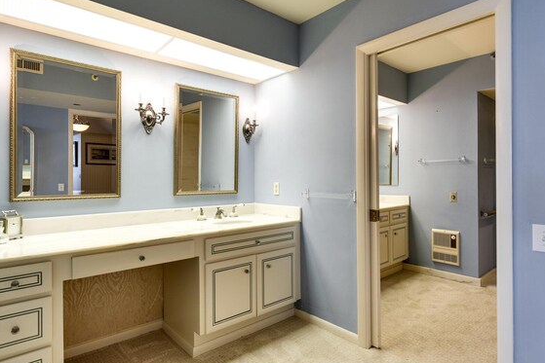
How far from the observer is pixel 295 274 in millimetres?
2772

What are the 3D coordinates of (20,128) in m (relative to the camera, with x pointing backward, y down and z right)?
(-2.04, -0.35, -1.64)

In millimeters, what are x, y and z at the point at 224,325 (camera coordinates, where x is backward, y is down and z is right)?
(-2295, 1054, -347)

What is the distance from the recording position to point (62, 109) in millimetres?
2215

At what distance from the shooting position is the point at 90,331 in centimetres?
232

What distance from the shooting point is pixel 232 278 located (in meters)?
2.34

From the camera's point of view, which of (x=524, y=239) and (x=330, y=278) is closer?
(x=524, y=239)

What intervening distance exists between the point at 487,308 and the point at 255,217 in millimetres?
2399

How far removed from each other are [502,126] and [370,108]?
0.92m

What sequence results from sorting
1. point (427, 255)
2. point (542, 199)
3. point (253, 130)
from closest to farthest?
point (542, 199)
point (253, 130)
point (427, 255)

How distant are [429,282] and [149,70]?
379 cm

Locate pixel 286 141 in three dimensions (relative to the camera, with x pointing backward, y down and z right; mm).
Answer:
(-2941, -385, 133)

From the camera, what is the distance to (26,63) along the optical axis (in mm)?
2050

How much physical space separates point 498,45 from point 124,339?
317 cm

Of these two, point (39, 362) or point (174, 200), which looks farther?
point (174, 200)

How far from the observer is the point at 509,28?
153cm

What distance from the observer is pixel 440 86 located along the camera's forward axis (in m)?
3.86

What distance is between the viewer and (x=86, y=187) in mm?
2286

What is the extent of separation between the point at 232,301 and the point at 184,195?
101 centimetres

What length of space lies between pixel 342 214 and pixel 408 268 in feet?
7.59

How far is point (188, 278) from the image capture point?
2.30 m

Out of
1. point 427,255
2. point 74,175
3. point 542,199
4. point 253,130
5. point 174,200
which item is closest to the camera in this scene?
point 542,199
